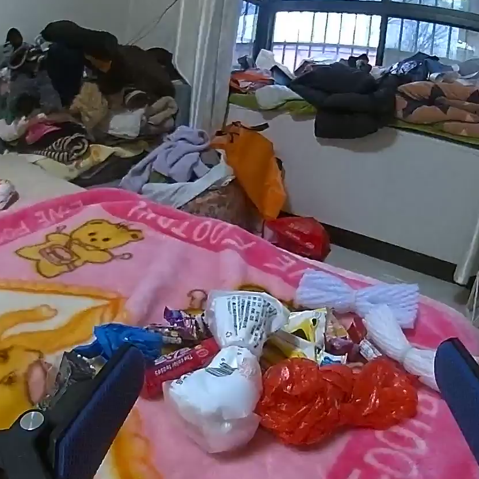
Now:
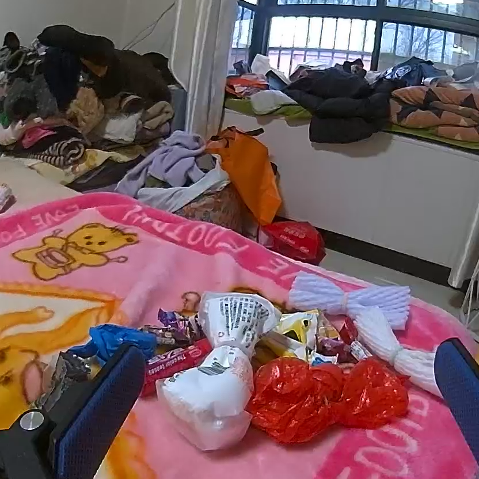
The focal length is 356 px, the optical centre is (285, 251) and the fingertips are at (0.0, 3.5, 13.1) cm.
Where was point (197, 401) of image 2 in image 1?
[205, 404]
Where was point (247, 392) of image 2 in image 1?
[256, 393]
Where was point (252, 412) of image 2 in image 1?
[261, 414]
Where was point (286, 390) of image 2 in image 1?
[296, 391]
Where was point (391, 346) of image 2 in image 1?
[400, 345]
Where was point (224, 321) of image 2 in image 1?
[232, 320]
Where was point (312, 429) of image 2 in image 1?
[321, 431]
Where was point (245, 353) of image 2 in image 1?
[253, 353]
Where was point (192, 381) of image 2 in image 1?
[200, 383]
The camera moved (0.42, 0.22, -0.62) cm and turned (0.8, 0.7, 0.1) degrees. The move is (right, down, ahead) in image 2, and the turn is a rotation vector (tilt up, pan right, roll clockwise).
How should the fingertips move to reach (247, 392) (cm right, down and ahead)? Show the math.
Same point in image 1: (256, 393)
Lens distortion: small
Corrected for the turn = (256, 393) rotated by (-0.8, -0.7, -0.1) degrees = (252, 399)
Disparity in y = 399 − 392 = 7 px, too small to triangulate
Depth by eye ≈ 23.7 cm
Right of the camera ≈ -2.7 cm
Down from the camera ≈ 10.0 cm
Offset = (right, down, depth) − fingertips = (-2.7, 10.0, 23.7) − (0.0, 3.5, 13.1) = (-2.7, 6.5, 10.6) cm
Between the fingers? no
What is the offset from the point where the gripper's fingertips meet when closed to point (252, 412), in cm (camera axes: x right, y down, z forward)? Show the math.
Same point in image 1: (261, 414)
Lens distortion: too large to triangulate
Depth by eye ≈ 24.4 cm
Right of the camera ≈ -2.4 cm
Down from the camera ≈ 12.0 cm
Offset = (right, down, depth) − fingertips = (-2.4, 12.0, 24.4) − (0.0, 3.5, 13.1) = (-2.4, 8.5, 11.3) cm
Between the fingers? no
